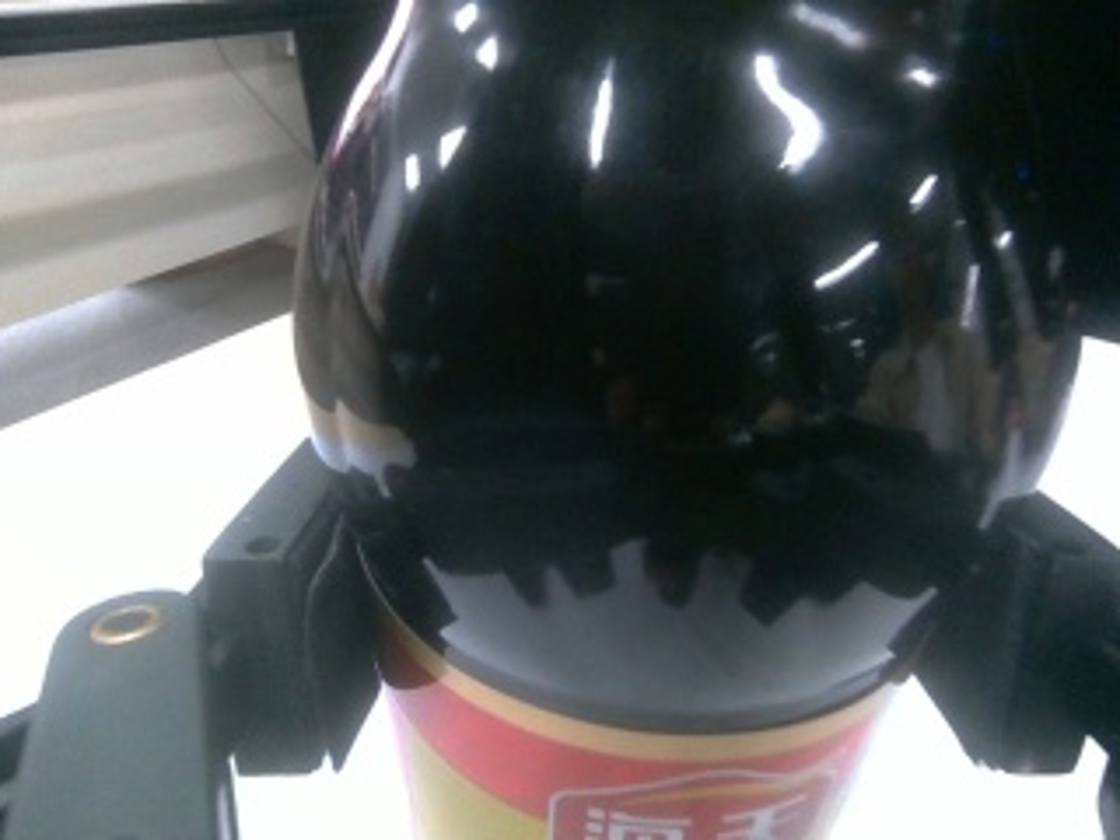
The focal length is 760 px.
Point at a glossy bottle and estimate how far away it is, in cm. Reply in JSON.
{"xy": [691, 362], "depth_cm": 5.2}
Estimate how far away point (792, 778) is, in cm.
7.6
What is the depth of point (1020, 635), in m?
0.072
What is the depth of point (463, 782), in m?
0.082
